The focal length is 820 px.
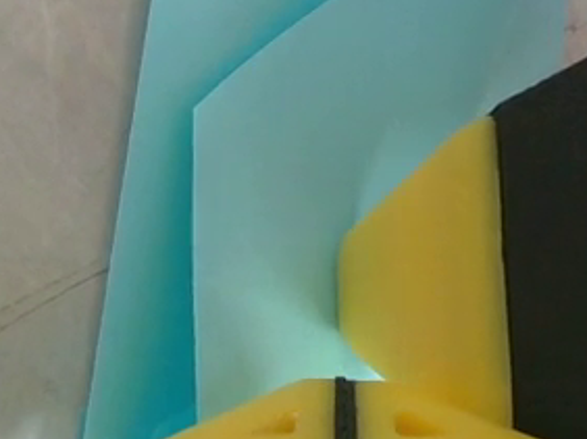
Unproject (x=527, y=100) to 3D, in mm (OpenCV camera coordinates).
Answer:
(25, -13, 85)

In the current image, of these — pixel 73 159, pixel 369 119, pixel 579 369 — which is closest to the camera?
pixel 579 369

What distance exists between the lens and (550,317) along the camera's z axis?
83mm

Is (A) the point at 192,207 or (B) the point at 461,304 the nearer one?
(B) the point at 461,304

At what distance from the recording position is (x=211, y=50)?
0.110m

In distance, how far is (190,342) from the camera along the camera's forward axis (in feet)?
0.380

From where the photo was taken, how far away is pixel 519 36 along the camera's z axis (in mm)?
149

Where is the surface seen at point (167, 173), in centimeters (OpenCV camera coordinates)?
(-1.6, -0.6, 10.9)

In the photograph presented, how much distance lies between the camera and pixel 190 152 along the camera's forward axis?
0.362 ft

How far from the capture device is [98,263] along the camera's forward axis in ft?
0.346

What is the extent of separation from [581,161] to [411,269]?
26mm

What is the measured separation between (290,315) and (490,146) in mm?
46

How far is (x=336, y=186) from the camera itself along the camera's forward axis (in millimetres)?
125

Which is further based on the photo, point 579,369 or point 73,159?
point 73,159

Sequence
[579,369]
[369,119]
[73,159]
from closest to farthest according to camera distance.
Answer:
[579,369]
[73,159]
[369,119]

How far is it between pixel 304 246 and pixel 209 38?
0.112ft

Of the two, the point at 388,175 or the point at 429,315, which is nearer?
the point at 429,315

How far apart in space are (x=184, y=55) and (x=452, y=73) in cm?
5.3

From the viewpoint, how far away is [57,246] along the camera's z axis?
102mm

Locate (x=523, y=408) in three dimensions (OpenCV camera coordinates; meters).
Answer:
(0.023, 0.019, 0.085)

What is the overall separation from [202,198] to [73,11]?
30mm

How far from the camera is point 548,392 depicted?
0.083 meters

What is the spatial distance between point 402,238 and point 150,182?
0.110ft
